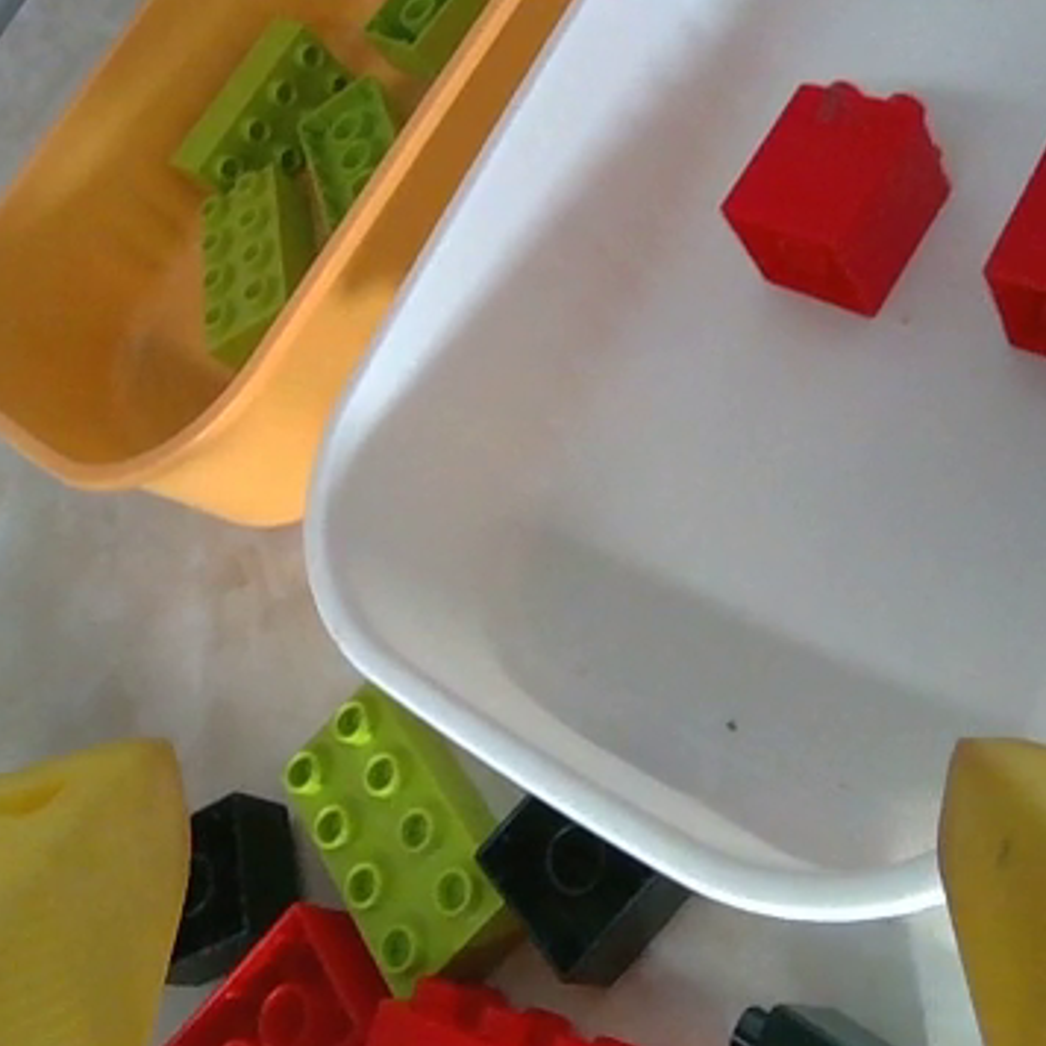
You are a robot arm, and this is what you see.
nearer item, the black single-stud brick seen at x=594, y=906 vs the white tray seen at x=706, y=542 = black single-stud brick
max dimension of the green lego seen at x=398, y=821 (cm) = 6.4
the green lego seen at x=398, y=821 grip opening (cm) = 3.5
the green lego seen at x=398, y=821 camera range (cm) = 24.5
